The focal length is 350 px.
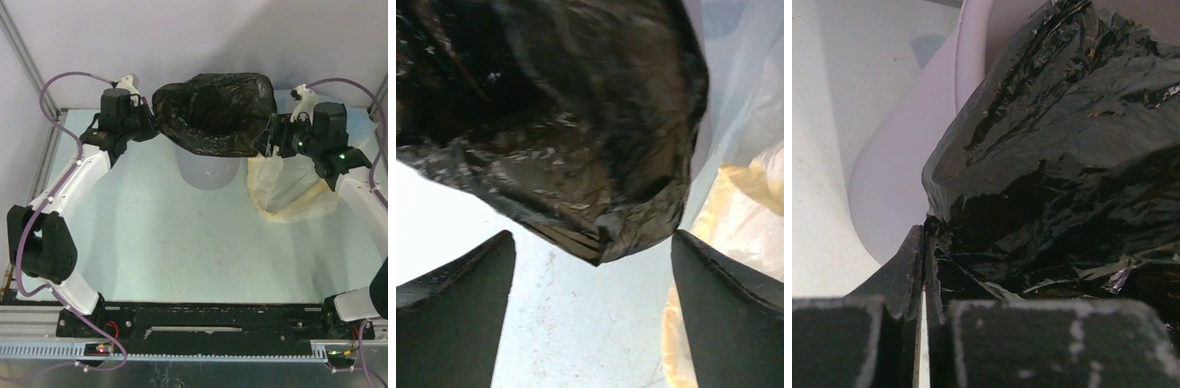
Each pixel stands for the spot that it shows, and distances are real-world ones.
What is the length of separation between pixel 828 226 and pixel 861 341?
0.334 m

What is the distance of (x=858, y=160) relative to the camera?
0.347 metres

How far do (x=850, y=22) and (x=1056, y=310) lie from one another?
42.7cm

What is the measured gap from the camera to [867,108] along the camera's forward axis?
37.2cm

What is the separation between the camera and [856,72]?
14.55 inches

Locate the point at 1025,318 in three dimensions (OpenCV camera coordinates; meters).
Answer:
(0.004, 0.012, 0.034)

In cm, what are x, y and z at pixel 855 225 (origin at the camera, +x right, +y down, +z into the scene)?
(-13.5, 3.3, 34.2)

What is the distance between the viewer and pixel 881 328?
0.123 feet

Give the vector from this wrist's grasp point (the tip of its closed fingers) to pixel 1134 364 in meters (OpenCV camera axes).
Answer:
(0.039, -0.003, -0.114)

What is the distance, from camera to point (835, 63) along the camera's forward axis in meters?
0.357

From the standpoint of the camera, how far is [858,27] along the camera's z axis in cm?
37.9

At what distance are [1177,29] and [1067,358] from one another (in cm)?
27.5

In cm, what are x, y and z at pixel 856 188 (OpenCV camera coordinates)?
(-12.9, -0.6, 33.1)

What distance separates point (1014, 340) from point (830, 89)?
38.0 centimetres

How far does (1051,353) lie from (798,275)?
1.109 feet

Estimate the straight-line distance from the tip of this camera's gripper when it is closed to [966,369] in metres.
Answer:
0.119

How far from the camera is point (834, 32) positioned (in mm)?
360

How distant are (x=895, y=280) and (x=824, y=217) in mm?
281

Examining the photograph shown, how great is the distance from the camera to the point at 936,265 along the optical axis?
10.0 cm

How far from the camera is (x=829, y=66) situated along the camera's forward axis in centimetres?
35.3
